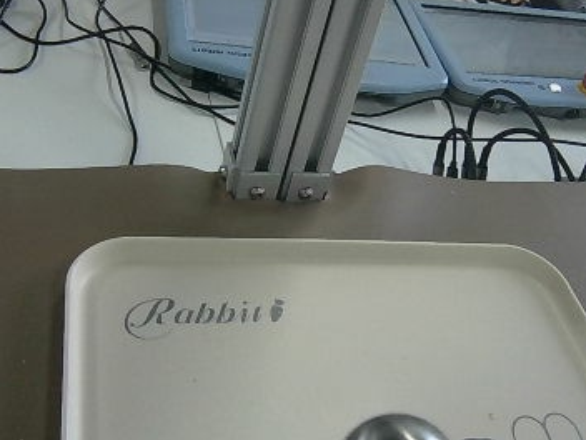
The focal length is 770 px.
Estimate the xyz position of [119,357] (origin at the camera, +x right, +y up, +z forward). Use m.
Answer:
(-0.086, -0.068, 0.393)

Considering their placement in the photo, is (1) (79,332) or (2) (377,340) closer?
(1) (79,332)

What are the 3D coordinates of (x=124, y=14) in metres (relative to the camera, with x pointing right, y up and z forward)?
(-0.182, 0.222, 0.847)

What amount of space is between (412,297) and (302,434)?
124 mm

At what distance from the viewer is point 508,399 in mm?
427

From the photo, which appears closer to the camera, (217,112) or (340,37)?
(340,37)

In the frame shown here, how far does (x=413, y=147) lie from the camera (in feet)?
2.49

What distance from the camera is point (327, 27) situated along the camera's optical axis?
0.43 meters

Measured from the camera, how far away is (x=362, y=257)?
0.48 meters

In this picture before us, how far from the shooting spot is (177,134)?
2.338 ft

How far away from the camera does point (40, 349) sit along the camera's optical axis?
0.39 meters

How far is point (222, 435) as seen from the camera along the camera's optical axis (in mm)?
373

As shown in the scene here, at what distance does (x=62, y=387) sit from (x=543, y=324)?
0.931ft

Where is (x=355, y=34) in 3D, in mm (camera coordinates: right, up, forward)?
(35, 105, 434)

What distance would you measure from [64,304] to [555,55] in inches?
28.96

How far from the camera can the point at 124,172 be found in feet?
1.62

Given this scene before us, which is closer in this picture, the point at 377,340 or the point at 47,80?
the point at 377,340

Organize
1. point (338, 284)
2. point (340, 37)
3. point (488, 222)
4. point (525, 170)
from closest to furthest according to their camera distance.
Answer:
1. point (340, 37)
2. point (338, 284)
3. point (488, 222)
4. point (525, 170)

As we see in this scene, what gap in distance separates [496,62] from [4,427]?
71.1 centimetres

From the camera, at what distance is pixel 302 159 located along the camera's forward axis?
0.49 meters

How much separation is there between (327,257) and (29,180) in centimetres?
18.4

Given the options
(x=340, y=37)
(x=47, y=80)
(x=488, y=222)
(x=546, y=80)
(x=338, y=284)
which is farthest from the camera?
(x=546, y=80)

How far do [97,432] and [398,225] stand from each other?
24.0cm
